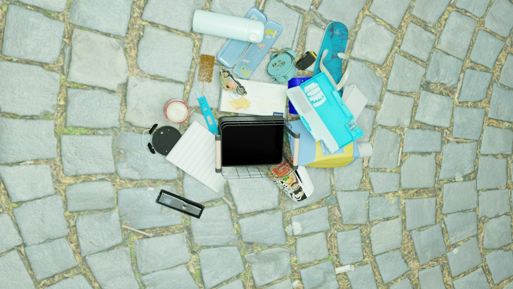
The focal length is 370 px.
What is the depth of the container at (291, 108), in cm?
117.8
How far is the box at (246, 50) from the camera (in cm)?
113.3
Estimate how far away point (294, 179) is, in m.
1.136
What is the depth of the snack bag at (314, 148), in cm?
116.3
